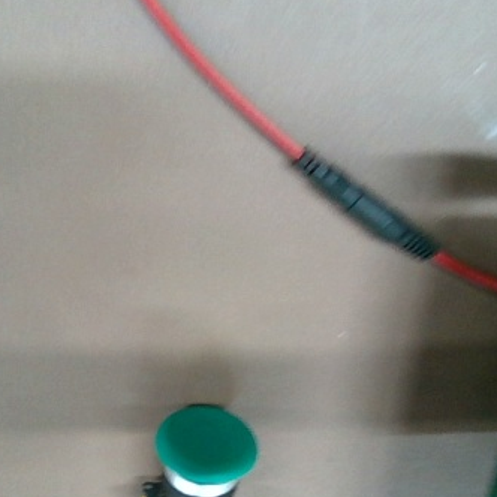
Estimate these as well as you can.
Estimate depth: the green-capped button at (207, 445). Answer in cm. Reply in plain English. 21.2 cm, roughly.
Planning a pinch grasp on the green-capped button at (207, 445): how wide is it (cm)? Reply in plain English. 3.7 cm wide.
